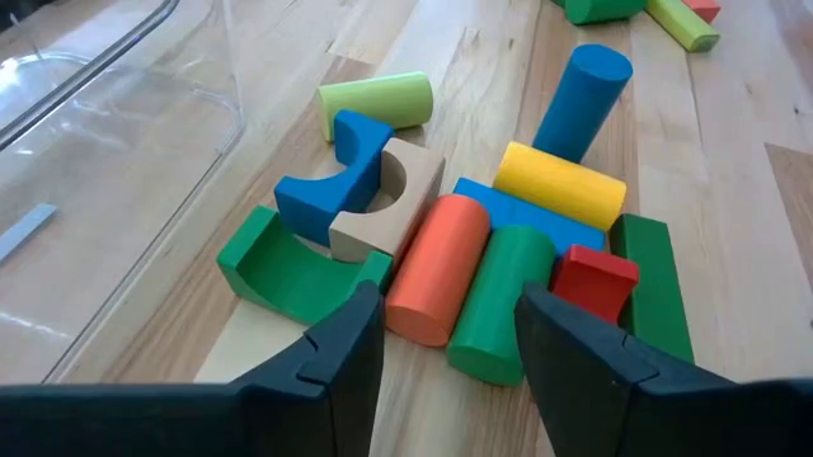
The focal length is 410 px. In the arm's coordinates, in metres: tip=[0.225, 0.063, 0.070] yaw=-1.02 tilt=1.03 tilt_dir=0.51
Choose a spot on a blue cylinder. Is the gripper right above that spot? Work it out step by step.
Blue cylinder: at (597, 75)
Where the gripper would land: (425, 384)
Gap right in the picture ≈ 0.077 m
Gap up in the picture ≈ 0.121 m
Picture right, in the arm's axes = (cos(yaw), sin(yaw)) = (cos(-1.02), sin(-1.02)) = (0.523, -0.852)
Picture up, in the arm's axes = (-sin(yaw), cos(yaw)) = (0.852, 0.523)
Move = gap right * picture right + gap up * picture up = 0.077 * (0.523, -0.852) + 0.121 * (0.852, 0.523) = (0.143, -0.002) m
New position = tip + move = (0.225, 0.063) + (0.143, -0.002) = (0.368, 0.061) m
Length of the move = sqrt(0.143^2 + (-0.002)^2) = 0.143 m
Lined up (within 0.02 m)? 0.143 >= 0.02, so no
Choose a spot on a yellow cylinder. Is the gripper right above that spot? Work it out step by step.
Yellow cylinder: at (537, 177)
Where the gripper would land: (425, 384)
Gap right in the picture ≈ 0.055 m
Gap up in the picture ≈ 0.094 m
Picture right, in the arm's axes = (cos(yaw), sin(yaw)) = (cos(-1.02), sin(-1.02)) = (0.523, -0.852)
Picture up, in the arm's axes = (-sin(yaw), cos(yaw)) = (0.852, 0.523)
Move = gap right * picture right + gap up * picture up = 0.055 * (0.523, -0.852) + 0.094 * (0.852, 0.523) = (0.109, 0.002) m
New position = tip + move = (0.225, 0.063) + (0.109, 0.002) = (0.334, 0.065) m
Length of the move = sqrt(0.109^2 + 0.002^2) = 0.109 m
Lined up (within 0.02 m)? 0.109 >= 0.02, so no
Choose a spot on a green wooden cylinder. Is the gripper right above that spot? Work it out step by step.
Green wooden cylinder: at (521, 251)
Where the gripper would land: (425, 384)
Gap right in the picture ≈ 0.038 m
Gap up in the picture ≈ 0.044 m
Picture right, in the arm's axes = (cos(yaw), sin(yaw)) = (cos(-1.02), sin(-1.02)) = (0.523, -0.852)
Picture up, in the arm's axes = (-sin(yaw), cos(yaw)) = (0.852, 0.523)
Move = gap right * picture right + gap up * picture up = 0.038 * (0.523, -0.852) + 0.044 * (0.852, 0.523) = (0.057, -0.009) m
New position = tip + move = (0.225, 0.063) + (0.057, -0.009) = (0.282, 0.054) m
Length of the move = sqrt(0.057^2 + (-0.009)^2) = 0.058 m
Lined up (within 0.02 m)? 0.058 >= 0.02, so no
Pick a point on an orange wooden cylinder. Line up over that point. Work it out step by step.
Orange wooden cylinder: at (436, 273)
Where the gripper would land: (425, 384)
Gap right in the picture ≈ 0.003 m
Gap up in the picture ≈ 0.031 m
Picture right, in the arm's axes = (cos(yaw), sin(yaw)) = (cos(-1.02), sin(-1.02)) = (0.523, -0.852)
Picture up, in the arm's axes = (-sin(yaw), cos(yaw)) = (0.852, 0.523)
Move = gap right * picture right + gap up * picture up = 0.003 * (0.523, -0.852) + 0.031 * (0.852, 0.523) = (0.028, 0.014) m
New position = tip + move = (0.225, 0.063) + (0.028, 0.014) = (0.253, 0.077) m
Length of the move = sqrt(0.028^2 + 0.014^2) = 0.031 m
Lined up before the move (within 0.02 m)? 0.031 >= 0.02, so no
